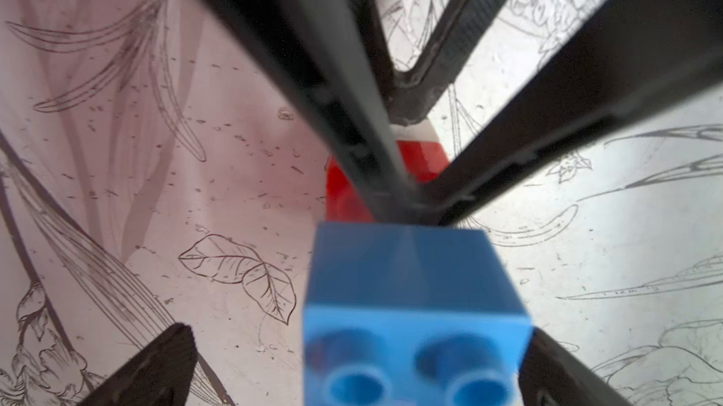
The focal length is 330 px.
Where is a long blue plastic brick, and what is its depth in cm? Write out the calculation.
Position in the image: (417, 321)
Opposite edges: (304, 340), (528, 340)
Span in pixels = 528 − 304 = 224 px
Physical span ≈ 3.1 cm
Distance from the camera = focal length × physical span / span in pixels = 330 × 3.1 / 224 = 4.6 cm
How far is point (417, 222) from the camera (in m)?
0.071
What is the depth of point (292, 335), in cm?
18.6
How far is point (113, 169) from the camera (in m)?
0.148
